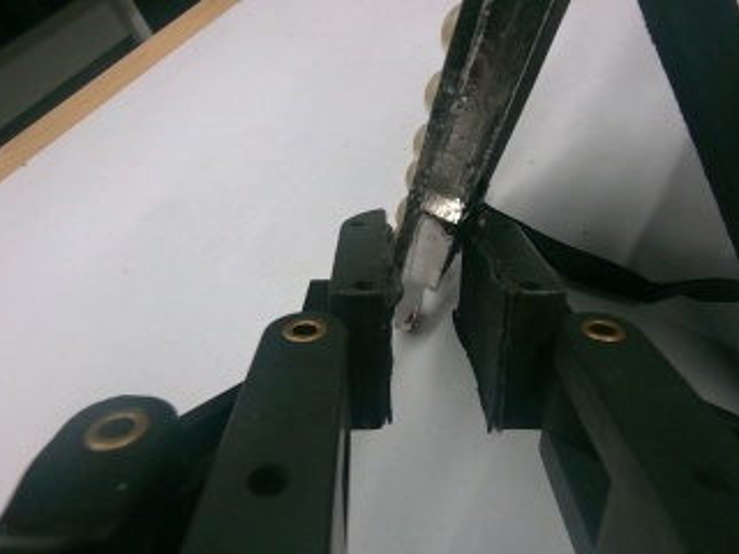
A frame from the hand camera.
how far apart the point at (x=629, y=148) and the point at (x=188, y=261)
[inches]
7.5 inches

How long would a straight line from the point at (x=733, y=428) to the point at (x=534, y=178) be in inches?
5.8 inches

Need depth of the point at (x=178, y=148) from the camera. [inches]
11.2 inches

